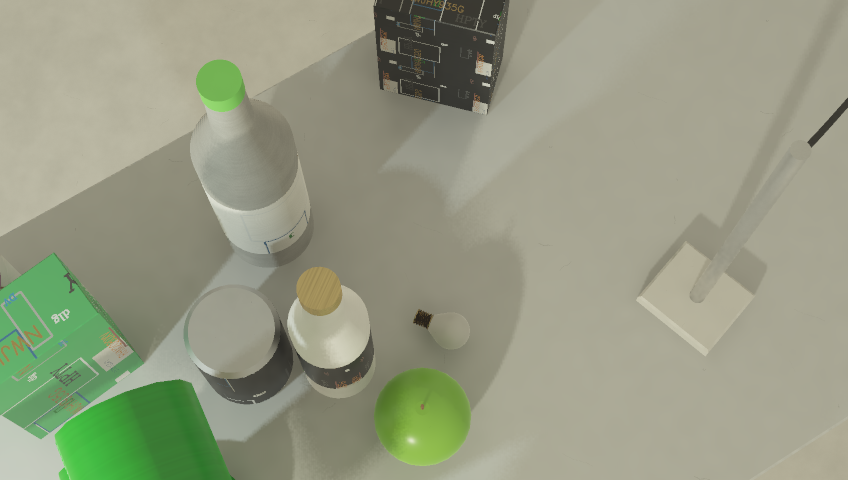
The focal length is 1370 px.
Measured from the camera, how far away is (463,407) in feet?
3.508

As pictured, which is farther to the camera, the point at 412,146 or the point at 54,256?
the point at 412,146

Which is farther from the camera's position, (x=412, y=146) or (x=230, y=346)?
(x=412, y=146)

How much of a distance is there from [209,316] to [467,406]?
214 millimetres

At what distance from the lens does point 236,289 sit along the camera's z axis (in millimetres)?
1044

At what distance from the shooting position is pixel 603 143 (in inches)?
47.13

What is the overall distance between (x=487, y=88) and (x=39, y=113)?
1012 millimetres

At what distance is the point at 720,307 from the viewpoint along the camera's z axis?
113.6 centimetres

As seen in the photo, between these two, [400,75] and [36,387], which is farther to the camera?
[400,75]

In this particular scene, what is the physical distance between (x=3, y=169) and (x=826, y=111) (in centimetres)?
119.8

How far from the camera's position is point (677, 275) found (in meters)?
1.145

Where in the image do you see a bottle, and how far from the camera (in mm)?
(331, 334), 970 mm

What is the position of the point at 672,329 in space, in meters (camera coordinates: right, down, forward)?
(0.208, 0.075, 1.143)

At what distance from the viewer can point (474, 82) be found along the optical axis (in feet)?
3.761

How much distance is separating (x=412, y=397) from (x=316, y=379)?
7.8cm

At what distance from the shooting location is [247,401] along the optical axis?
3.646 ft

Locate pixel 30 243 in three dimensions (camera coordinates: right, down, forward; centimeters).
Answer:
(-33.7, 0.3, 117.1)

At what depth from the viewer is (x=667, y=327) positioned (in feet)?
3.762
